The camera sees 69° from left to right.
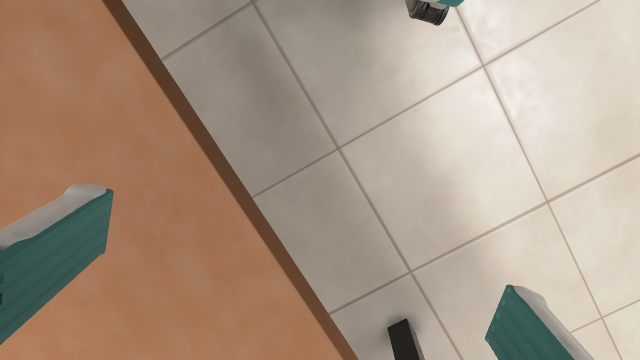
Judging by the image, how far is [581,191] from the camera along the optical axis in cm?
134.7

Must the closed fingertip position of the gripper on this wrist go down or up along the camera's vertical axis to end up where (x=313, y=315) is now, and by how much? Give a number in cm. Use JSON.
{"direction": "down", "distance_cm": 11.2}

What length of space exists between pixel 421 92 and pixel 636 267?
87.2 centimetres

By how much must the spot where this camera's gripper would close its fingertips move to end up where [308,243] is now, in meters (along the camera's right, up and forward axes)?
(-0.030, -0.159, 1.221)

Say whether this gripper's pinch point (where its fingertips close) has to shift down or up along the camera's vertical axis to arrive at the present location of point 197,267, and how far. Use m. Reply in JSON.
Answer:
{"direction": "down", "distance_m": 0.058}

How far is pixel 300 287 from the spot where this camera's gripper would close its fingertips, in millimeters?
340

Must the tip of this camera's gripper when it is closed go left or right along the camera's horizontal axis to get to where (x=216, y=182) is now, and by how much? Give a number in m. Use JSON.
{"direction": "left", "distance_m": 0.097}

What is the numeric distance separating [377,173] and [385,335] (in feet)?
1.775

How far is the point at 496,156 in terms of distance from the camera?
131.7 centimetres

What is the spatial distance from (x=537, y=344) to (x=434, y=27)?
1.188 meters

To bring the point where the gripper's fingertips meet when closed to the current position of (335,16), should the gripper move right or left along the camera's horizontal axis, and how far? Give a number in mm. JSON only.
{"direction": "right", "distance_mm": 45}

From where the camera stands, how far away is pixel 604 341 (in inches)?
58.67

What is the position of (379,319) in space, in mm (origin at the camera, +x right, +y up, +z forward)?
(189, -442, 1465)

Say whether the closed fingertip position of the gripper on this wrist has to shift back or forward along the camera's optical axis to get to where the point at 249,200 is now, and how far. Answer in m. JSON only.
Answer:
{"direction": "forward", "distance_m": 0.322}

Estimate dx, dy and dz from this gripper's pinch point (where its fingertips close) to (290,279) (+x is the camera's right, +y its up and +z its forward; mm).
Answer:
(-27, -72, 312)

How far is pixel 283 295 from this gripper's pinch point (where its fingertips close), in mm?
329

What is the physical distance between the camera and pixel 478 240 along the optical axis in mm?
1389

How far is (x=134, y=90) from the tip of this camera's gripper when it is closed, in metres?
0.325

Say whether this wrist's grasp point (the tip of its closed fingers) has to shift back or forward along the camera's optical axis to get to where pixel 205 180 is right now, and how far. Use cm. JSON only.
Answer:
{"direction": "forward", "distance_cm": 27.9}

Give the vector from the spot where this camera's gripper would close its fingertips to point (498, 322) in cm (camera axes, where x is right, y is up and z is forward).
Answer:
(6.9, -2.0, 0.0)
